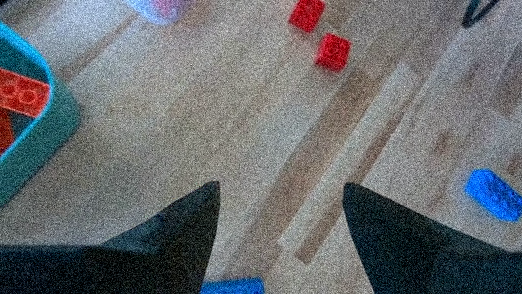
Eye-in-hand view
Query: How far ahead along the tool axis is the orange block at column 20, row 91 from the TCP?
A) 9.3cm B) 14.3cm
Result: B
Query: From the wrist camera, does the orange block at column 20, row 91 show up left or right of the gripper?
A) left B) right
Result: A
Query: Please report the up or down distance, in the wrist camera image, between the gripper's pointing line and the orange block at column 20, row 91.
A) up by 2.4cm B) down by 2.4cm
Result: A
